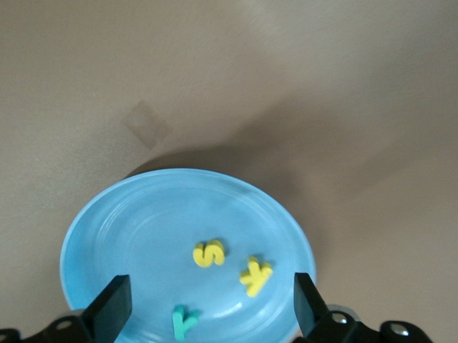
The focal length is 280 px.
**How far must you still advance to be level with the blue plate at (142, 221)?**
Roughly 54 mm.

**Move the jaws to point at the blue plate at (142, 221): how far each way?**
59 mm left and 21 mm up, then it's aligned.

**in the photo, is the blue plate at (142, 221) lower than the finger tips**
No.

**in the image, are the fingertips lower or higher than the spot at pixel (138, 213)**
The fingertips are lower in the image.

